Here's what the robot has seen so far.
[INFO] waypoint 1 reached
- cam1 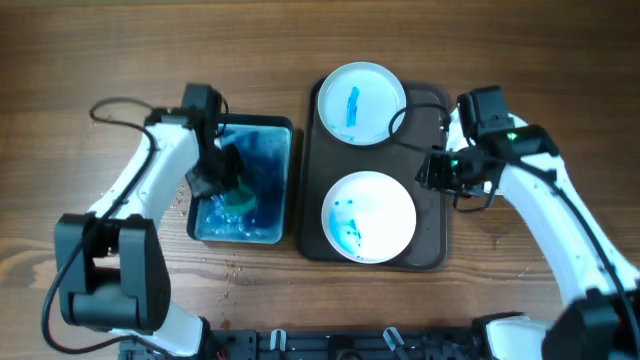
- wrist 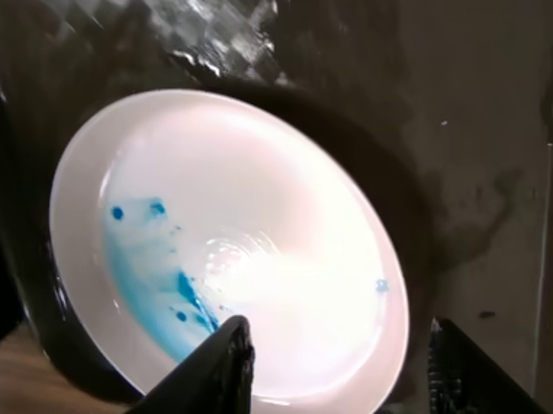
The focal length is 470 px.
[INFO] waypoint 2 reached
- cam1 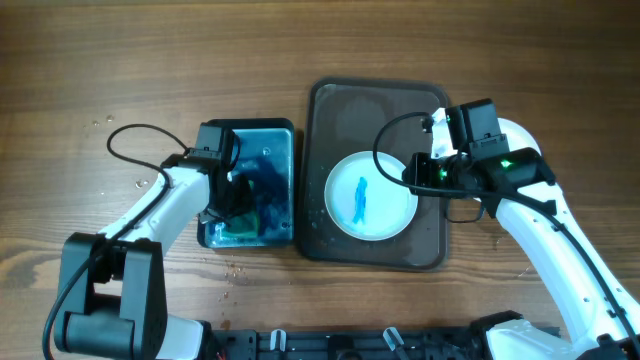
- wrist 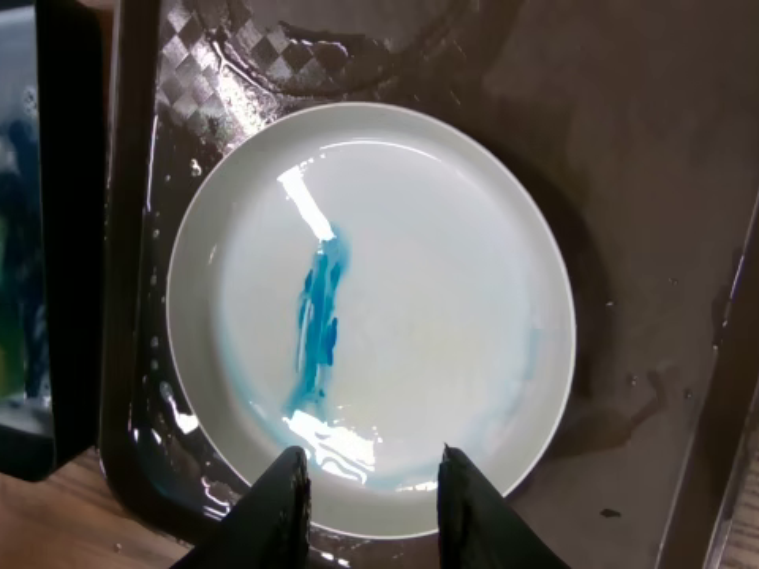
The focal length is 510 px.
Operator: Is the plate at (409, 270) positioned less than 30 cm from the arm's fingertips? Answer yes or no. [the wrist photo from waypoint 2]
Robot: Yes
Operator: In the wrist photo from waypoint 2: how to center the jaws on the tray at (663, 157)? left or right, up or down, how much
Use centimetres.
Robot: Right 10.5 cm, then up 3.6 cm
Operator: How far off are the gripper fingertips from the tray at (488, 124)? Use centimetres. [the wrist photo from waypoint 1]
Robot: 11.0 cm
